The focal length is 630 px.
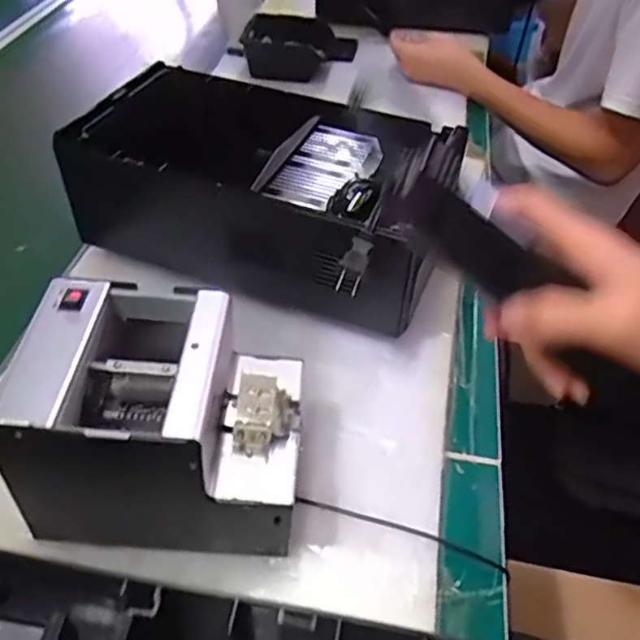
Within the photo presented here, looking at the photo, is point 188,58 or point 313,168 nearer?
point 313,168

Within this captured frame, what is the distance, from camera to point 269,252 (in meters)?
0.565

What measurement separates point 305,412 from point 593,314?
298 millimetres

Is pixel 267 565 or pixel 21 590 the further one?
pixel 267 565

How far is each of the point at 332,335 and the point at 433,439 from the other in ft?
0.450

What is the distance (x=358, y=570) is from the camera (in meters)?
0.439

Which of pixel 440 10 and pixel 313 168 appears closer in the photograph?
pixel 313 168

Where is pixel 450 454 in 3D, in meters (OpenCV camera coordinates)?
(0.109, 0.112, 0.524)

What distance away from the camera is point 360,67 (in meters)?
1.053

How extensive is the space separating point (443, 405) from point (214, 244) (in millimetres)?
259

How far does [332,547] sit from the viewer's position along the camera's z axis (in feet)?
1.484

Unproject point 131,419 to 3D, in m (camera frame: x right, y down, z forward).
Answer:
(-0.132, 0.070, 0.439)

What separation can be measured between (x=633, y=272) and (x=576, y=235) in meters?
0.032

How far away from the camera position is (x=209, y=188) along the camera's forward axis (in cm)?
54.8

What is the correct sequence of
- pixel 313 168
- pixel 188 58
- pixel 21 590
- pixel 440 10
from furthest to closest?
pixel 188 58 → pixel 440 10 → pixel 313 168 → pixel 21 590

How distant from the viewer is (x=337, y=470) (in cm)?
50.2

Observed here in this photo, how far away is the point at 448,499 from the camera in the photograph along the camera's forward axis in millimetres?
489

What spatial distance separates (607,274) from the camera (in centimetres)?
28.5

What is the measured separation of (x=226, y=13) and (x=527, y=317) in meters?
0.926

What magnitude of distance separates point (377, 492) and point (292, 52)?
2.523 feet

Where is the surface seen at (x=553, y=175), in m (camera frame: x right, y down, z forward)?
(0.417, -0.258, 1.119)

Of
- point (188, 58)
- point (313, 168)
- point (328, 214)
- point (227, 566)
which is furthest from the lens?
point (188, 58)

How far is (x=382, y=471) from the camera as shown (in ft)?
1.653
